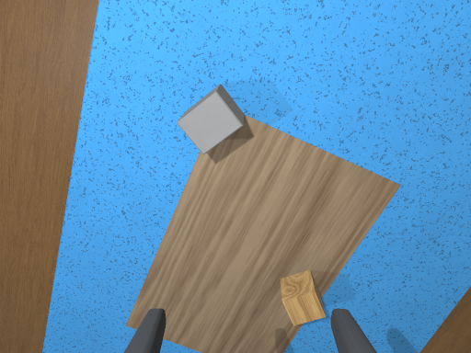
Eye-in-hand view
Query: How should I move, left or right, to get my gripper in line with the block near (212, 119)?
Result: left
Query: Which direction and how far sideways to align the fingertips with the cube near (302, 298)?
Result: 7.7 centimetres to the right
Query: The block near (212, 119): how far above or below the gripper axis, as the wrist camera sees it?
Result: 3.2 centimetres up
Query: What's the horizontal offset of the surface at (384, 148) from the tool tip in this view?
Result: 16.7 centimetres to the right
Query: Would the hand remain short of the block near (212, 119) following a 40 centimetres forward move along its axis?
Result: no
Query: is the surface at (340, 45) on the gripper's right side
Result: yes
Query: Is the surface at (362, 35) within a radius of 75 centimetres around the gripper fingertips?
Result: yes
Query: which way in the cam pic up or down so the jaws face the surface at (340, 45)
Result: up
